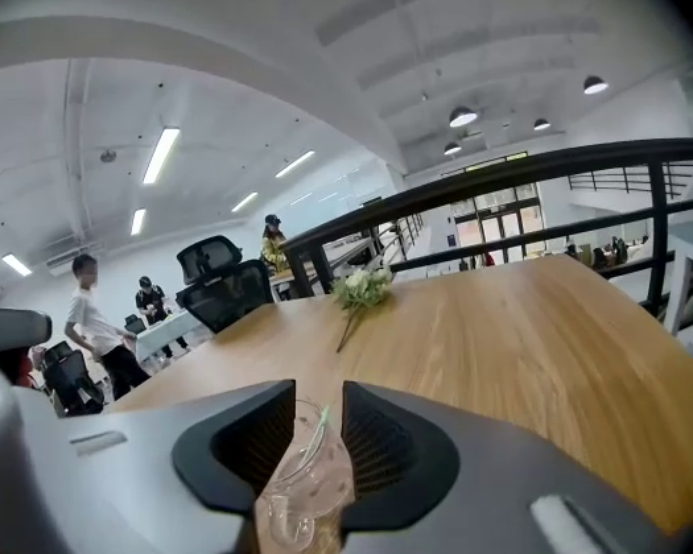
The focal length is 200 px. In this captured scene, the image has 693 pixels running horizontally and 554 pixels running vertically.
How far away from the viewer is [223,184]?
15.994ft

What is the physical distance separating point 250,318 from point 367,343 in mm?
672

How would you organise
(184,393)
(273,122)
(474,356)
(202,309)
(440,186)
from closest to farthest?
(474,356) < (184,393) < (440,186) < (202,309) < (273,122)

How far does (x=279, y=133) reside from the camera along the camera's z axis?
3.917 m

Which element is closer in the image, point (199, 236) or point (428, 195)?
point (428, 195)

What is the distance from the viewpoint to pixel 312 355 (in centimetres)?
40.6

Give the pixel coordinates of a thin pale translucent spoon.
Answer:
[317, 434]

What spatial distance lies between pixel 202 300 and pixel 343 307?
0.823 meters

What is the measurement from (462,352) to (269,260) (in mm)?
2514

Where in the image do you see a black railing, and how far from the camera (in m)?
(493, 176), 0.507 m

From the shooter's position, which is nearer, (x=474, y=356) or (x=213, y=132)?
(x=474, y=356)

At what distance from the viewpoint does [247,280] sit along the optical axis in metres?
0.995

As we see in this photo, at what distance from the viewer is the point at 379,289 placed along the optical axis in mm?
548

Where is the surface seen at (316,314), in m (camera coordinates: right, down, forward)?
(-0.097, 0.122, 0.632)

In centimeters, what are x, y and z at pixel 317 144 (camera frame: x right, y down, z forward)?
(-69.8, -357.1, 481.1)

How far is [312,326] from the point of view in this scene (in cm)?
55.0

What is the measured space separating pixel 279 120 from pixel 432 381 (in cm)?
490.5

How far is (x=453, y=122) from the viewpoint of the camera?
108.50 inches

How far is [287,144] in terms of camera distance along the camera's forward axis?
4.489 meters

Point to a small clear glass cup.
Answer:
(296, 492)
